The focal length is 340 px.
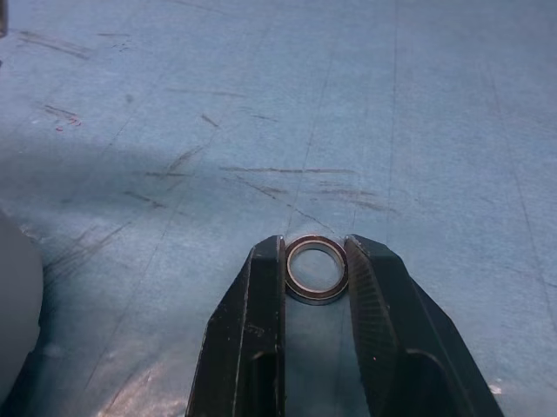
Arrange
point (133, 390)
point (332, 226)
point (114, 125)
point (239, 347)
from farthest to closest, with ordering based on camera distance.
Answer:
point (114, 125) → point (332, 226) → point (133, 390) → point (239, 347)

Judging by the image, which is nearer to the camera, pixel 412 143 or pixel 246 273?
pixel 246 273

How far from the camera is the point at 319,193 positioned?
122 millimetres

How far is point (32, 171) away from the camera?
0.122m

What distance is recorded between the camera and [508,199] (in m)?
0.124

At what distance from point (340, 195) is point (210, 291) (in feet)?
0.182

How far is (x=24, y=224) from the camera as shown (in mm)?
108

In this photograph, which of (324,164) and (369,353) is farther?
(324,164)

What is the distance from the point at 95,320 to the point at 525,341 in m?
0.118

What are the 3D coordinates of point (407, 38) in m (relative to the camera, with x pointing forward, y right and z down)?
(0.188, 0.073, -0.096)

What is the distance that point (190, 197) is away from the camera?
0.386 ft

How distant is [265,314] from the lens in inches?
2.63

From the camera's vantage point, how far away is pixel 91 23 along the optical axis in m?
0.184

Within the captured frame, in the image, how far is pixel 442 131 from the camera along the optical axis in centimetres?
14.5

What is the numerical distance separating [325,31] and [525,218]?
5.37 inches

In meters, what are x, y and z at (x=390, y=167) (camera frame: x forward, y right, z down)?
(0.131, 0.044, -0.017)
